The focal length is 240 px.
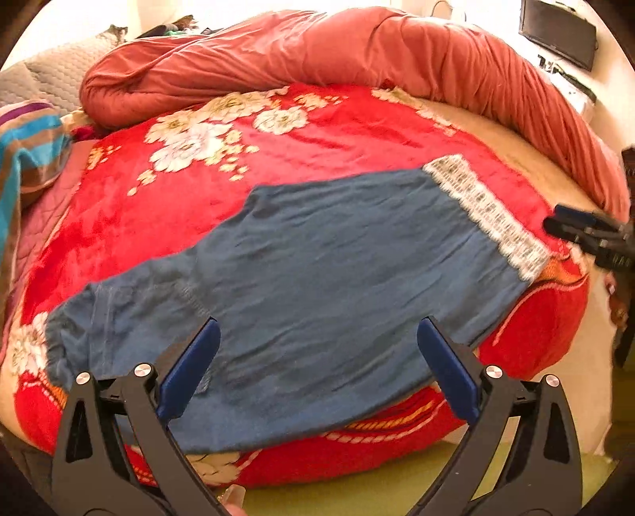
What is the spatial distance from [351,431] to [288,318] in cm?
9.8

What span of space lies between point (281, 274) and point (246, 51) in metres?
0.622

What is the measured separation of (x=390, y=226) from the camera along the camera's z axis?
236 millimetres

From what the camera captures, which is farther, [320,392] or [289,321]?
[289,321]

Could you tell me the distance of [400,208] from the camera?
25.2 cm

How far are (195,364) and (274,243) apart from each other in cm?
14.8

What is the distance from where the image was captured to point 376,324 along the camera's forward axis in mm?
175

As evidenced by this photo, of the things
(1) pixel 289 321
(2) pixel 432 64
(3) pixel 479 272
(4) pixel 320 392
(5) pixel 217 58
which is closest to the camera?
(4) pixel 320 392

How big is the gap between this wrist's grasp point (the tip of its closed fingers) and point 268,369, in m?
0.062

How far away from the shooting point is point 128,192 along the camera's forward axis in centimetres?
29.2

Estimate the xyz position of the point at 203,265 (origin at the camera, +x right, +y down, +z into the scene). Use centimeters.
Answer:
(-10.0, 1.0, 19.8)

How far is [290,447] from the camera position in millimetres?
130

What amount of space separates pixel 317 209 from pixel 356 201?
0.044 metres

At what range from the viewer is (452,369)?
2.79 inches

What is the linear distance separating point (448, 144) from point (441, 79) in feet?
1.237

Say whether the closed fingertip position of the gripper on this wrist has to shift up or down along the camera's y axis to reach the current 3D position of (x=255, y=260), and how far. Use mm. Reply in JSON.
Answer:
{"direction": "up", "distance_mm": 29}

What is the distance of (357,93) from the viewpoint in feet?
1.671

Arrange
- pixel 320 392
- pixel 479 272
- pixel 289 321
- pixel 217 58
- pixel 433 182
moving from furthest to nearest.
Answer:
pixel 217 58
pixel 433 182
pixel 479 272
pixel 289 321
pixel 320 392

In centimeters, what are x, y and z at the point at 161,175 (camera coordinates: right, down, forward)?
(-24.4, -12.3, 31.4)

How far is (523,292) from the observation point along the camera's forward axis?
0.184m

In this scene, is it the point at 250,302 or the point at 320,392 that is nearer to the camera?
the point at 320,392

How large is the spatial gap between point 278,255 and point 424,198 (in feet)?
0.589

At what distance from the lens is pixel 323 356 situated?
0.162 meters

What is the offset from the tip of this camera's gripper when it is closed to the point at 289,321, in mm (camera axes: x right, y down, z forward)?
(-20, 16, 47)

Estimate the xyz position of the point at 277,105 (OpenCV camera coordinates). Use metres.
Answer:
(-0.087, -0.324, 0.460)

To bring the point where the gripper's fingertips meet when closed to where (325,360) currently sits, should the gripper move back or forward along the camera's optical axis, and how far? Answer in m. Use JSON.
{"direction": "forward", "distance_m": 0.029}

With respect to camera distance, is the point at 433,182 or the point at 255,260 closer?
the point at 255,260
